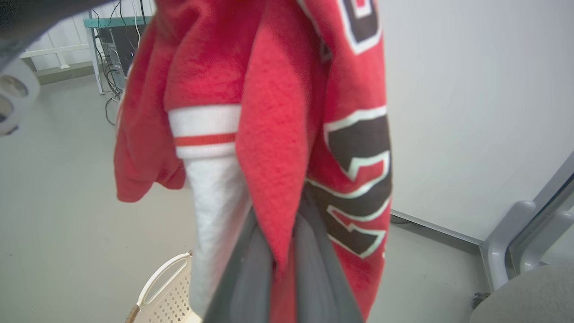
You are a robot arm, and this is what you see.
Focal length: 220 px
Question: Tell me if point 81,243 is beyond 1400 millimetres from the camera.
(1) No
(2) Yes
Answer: 1

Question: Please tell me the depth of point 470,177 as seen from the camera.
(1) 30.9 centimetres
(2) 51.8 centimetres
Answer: 2

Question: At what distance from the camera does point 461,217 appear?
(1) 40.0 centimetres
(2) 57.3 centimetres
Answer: 2

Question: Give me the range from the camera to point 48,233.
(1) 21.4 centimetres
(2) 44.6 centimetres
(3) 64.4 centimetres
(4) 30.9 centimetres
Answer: 3

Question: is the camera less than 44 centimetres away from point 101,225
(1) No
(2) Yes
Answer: 1

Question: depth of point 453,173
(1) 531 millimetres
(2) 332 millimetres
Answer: 1

